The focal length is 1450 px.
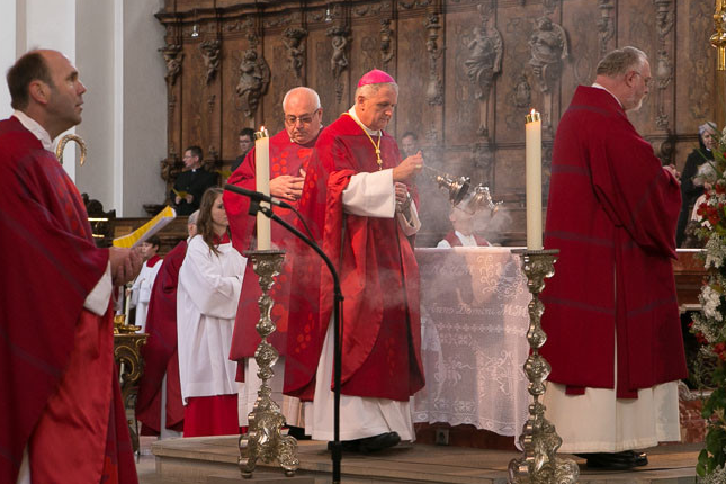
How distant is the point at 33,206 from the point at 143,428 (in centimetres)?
608

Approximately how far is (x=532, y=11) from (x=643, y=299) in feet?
27.8

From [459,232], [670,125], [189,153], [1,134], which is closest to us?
[1,134]

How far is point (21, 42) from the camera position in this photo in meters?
16.4

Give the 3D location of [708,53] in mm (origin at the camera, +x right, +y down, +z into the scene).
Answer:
(3029, -1651, 12594)

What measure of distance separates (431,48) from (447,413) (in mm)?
8432

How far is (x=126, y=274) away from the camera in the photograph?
4.42 metres

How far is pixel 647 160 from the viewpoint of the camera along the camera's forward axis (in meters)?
5.87

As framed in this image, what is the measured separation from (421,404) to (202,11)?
35.6 feet

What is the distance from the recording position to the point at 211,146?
17058 mm

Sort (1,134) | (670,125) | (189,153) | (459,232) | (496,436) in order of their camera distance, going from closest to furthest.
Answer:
(1,134) → (496,436) → (459,232) → (670,125) → (189,153)

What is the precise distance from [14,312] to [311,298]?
249 centimetres

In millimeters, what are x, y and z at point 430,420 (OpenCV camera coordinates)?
(323, 852, 6960)

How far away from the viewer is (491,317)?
6.64 metres

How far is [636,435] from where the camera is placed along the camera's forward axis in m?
6.01

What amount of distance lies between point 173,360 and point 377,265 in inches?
130

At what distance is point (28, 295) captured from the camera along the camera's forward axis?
14.4 feet

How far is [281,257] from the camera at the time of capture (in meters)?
5.86

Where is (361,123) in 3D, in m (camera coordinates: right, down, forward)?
(-0.01, -0.56, 6.78)

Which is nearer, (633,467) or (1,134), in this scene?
(1,134)

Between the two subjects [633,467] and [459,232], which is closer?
[633,467]

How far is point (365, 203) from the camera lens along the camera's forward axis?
6.43 meters

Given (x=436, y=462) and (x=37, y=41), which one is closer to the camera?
(x=436, y=462)
